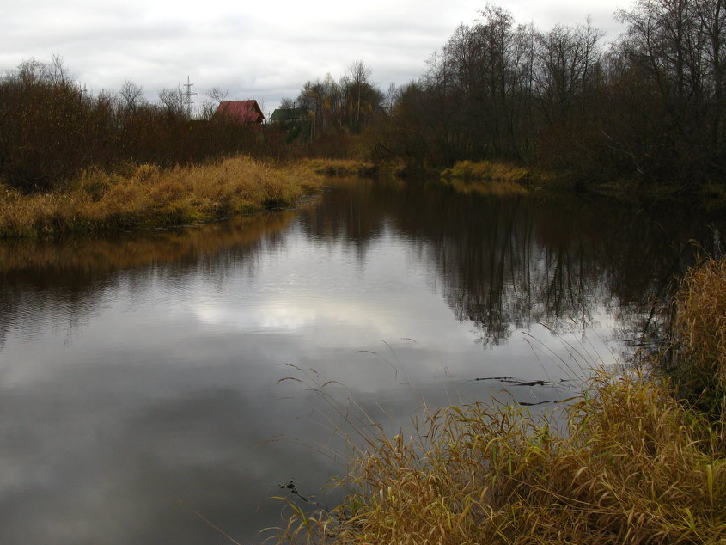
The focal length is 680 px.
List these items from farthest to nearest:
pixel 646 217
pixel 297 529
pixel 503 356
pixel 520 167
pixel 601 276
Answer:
pixel 520 167, pixel 646 217, pixel 601 276, pixel 503 356, pixel 297 529

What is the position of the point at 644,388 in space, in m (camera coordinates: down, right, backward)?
(0.86, 2.09, -5.25)

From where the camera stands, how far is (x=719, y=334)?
6925 millimetres

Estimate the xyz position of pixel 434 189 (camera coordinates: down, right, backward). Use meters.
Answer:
(-4.47, 3.81, -36.92)

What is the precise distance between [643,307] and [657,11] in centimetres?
2153

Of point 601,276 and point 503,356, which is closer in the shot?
point 503,356

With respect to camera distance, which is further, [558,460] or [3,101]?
[3,101]

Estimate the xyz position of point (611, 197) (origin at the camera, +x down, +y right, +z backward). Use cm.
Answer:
(-315, 1032, -2906)

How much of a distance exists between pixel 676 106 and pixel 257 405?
971 inches

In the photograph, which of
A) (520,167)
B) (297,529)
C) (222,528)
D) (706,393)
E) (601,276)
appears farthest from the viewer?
(520,167)

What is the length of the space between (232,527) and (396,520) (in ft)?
4.78

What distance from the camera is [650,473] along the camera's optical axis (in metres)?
3.96

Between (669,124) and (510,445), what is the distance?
2526cm

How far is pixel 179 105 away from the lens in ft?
107

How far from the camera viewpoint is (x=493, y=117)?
147 feet

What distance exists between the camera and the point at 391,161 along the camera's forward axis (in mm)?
53335

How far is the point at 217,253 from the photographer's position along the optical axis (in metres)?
14.9

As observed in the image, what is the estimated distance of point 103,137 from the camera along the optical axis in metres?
20.5

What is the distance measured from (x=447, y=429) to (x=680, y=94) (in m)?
25.8

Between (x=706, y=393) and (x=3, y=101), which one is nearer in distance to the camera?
(x=706, y=393)

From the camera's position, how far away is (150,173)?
2055 cm

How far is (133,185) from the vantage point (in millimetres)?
18626

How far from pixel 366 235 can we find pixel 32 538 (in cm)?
1489
